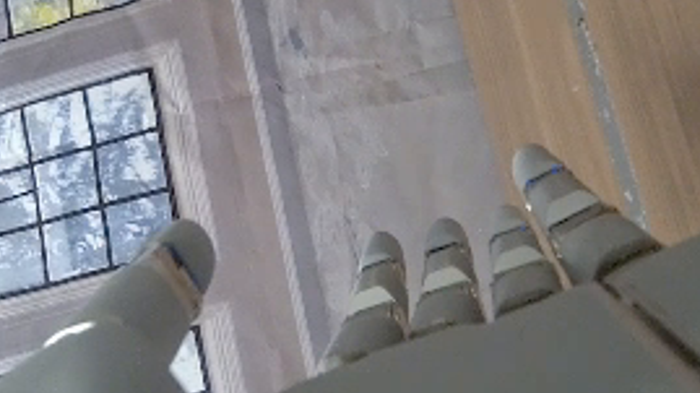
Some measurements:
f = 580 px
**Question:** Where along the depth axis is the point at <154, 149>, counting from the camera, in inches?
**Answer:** 20.7 inches

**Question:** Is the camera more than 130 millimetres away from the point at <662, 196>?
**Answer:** Yes

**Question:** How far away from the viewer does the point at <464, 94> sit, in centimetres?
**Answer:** 52.5 centimetres

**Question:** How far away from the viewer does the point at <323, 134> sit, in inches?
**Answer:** 20.6 inches

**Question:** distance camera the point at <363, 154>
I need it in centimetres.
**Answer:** 52.0 centimetres

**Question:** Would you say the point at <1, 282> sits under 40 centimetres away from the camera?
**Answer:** No

